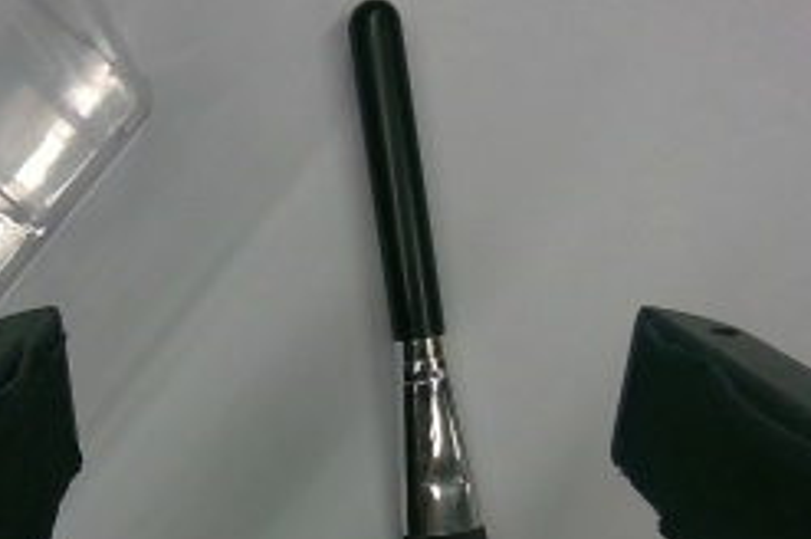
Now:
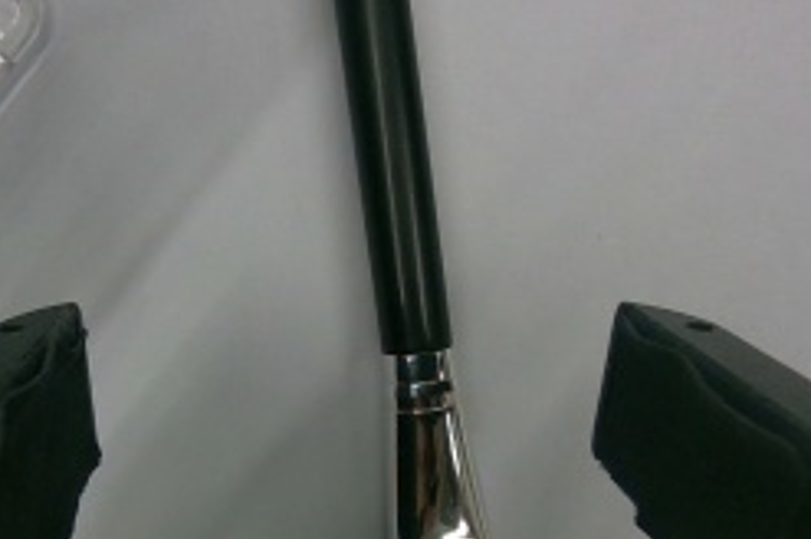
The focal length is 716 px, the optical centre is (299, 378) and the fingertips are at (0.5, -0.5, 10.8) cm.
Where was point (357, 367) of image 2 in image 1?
[374, 352]
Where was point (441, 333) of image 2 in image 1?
[436, 321]
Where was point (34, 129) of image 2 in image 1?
[135, 180]
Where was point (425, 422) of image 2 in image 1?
[425, 390]
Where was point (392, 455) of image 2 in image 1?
[401, 417]
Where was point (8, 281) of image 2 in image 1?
[112, 292]
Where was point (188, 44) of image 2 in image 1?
[250, 117]
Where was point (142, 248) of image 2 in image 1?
[211, 269]
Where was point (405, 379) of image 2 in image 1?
[410, 359]
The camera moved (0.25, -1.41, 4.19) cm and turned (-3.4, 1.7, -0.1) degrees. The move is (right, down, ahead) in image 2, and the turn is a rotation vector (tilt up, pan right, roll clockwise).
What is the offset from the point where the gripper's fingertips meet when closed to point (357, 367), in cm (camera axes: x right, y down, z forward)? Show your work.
Same point in image 1: (374, 352)
Lens distortion: small
Corrected for the turn = (374, 352) rotated by (3.4, -1.7, 0.1) degrees = (353, 310)
Disparity in y = 310 − 367 = -57 px
Pixels from centre = 310 − 378 = -68 px
Depth = (focal length × move down − pixels from centre × move ahead) ÷ disparity = (716 × (-1.41) − (-68) × 4.19) ÷ (-57) = (-1009.56 − (-284.92)) ÷ (-57) = -724.64 ÷ (-57) = 12.7 cm
Right of the camera = (x − centre x) × depth ÷ focal length = (357 − 299) × 12.7 ÷ 716 = 1.0 cm
Down from the camera = (y − centre y) × depth ÷ focal length = (367 − 378) × 12.7 ÷ 716 = -0.2 cm
From the fingertips = (right, down, depth) − fingertips = (1.0, -0.2, 12.7) − (0.5, -0.5, 10.8) = (0.5, 0.3, 1.9) cm
Would the fingertips close on that exact spot? no
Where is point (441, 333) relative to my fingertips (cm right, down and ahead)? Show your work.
Same point in image 1: (436, 321)
Lens distortion: small
Corrected for the turn = (436, 321) rotated by (3.4, -1.7, 0.1) degrees = (415, 279)
Disparity in y = 279 − 333 = -54 px
Pixels from centre = 279 − 378 = -99 px
Depth = (focal length × move down − pixels from centre × move ahead) ÷ disparity = (716 × (-1.41) − (-99) × 4.19) ÷ (-54) = (-1009.56 − (-414.81)) ÷ (-54) = -594.75 ÷ (-54) = 11.0 cm
Right of the camera = (x − centre x) × depth ÷ focal length = (441 − 299) × 11.0 ÷ 716 = 2.2 cm
Down from the camera = (y − centre y) × depth ÷ focal length = (333 − 378) × 11.0 ÷ 716 = -0.7 cm
From the fingertips = (right, down, depth) − fingertips = (2.2, -0.7, 11.0) − (0.5, -0.5, 10.8) = (1.7, -0.2, 0.2) cm
Would the fingertips close on that exact spot? yes
